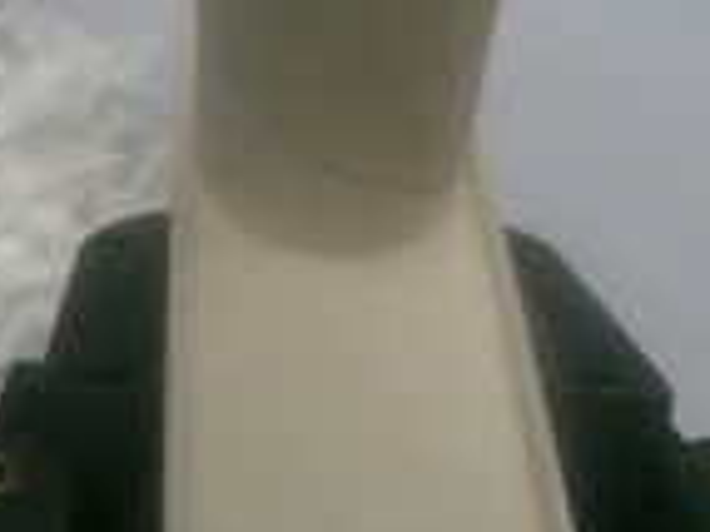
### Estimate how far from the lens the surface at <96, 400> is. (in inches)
about 3.1 inches

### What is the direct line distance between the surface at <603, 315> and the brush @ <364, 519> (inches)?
about 1.2 inches

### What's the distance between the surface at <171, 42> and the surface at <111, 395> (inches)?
about 9.3 inches

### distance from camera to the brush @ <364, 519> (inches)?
about 3.0 inches

